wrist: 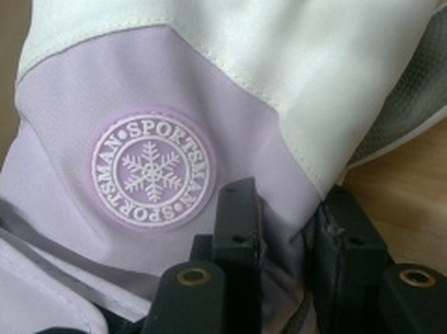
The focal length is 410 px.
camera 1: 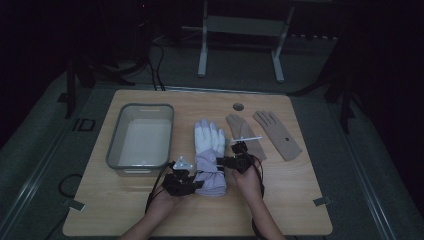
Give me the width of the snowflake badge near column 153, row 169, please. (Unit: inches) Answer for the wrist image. 1.0 in
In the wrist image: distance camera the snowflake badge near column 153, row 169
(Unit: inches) 3.4 in
